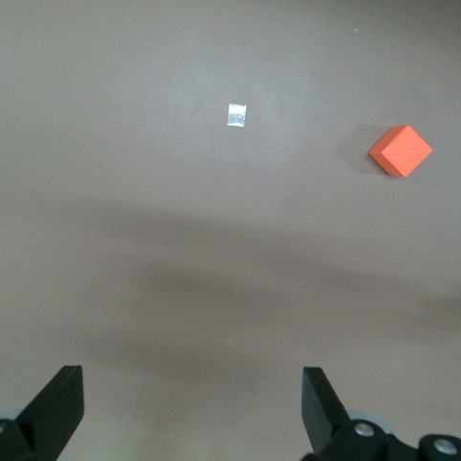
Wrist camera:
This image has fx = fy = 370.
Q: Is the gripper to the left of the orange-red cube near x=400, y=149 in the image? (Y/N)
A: Y
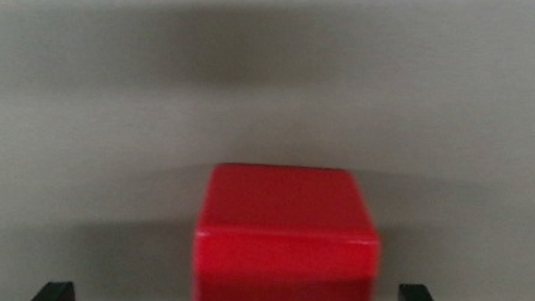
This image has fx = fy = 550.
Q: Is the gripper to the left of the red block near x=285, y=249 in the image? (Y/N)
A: Y
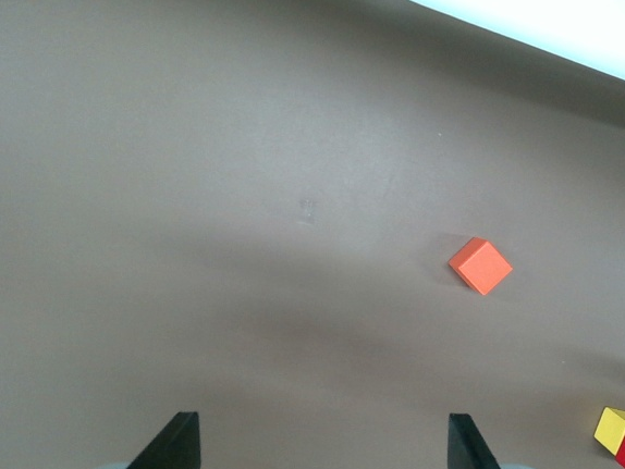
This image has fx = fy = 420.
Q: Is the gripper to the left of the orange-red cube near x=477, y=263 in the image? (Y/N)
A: Y
